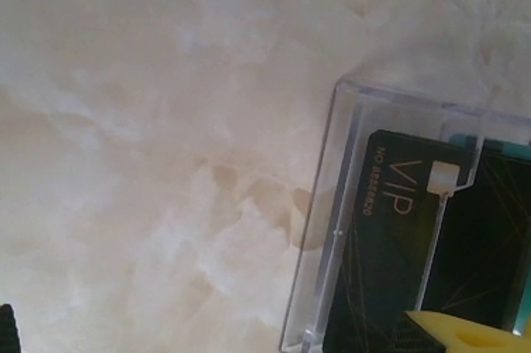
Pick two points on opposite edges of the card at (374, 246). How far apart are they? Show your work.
True size ≈ 2.8 cm
Edge pixels: (345, 236), (425, 263)
Size in pixels = sqrt((425 - 345)^2 + (263 - 236)^2) = 84 px
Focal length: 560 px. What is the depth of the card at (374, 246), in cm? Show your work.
Depth = focal length * true size / size in pixels = 560 * 2.8 / 84 = 18.7 cm
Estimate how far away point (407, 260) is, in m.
0.190
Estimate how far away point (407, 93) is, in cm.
21.7
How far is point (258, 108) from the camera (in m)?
0.177
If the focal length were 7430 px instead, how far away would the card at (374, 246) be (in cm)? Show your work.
Depth = focal length * true size / size in pixels = 7430 * 2.8 / 84 = 247.7 cm
